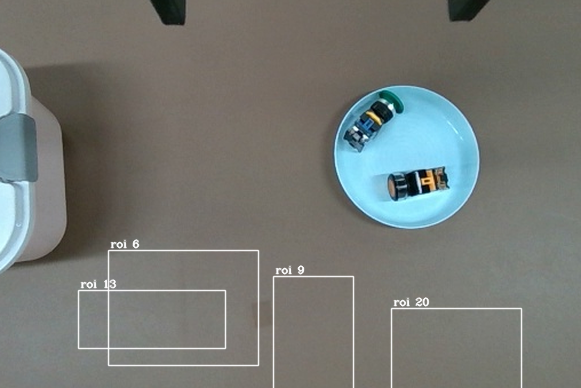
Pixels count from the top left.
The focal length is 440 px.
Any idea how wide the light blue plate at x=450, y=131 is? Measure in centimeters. 18.6 cm.
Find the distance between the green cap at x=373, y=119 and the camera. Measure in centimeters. 54.6 cm.
